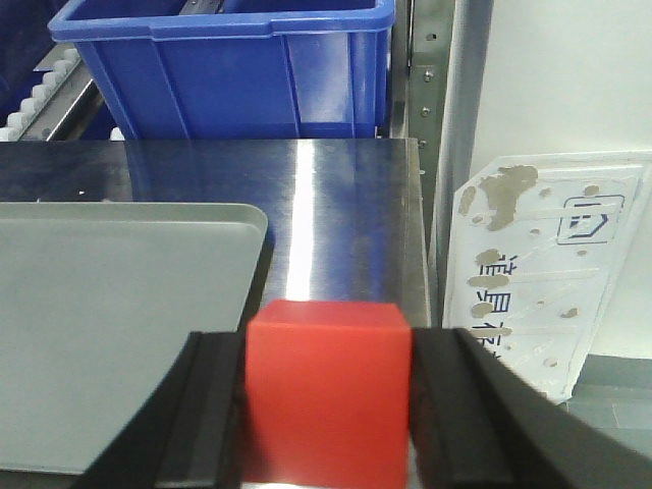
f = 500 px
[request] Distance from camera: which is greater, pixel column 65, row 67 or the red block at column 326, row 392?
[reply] Pixel column 65, row 67.
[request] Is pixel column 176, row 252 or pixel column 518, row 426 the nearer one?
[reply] Pixel column 518, row 426.
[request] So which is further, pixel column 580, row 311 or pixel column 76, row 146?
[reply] Pixel column 580, row 311.
